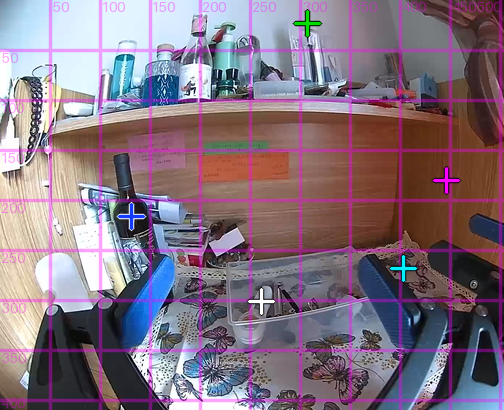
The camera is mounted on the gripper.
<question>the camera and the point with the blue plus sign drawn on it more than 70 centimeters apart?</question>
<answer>no</answer>
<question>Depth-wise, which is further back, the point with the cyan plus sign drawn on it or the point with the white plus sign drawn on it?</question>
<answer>the point with the cyan plus sign drawn on it</answer>
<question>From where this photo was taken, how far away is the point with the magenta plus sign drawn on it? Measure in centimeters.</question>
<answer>33.0 centimeters</answer>
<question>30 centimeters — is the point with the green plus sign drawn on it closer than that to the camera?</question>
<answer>no</answer>
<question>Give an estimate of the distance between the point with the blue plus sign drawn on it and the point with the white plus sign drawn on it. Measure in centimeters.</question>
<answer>25.9 centimeters</answer>
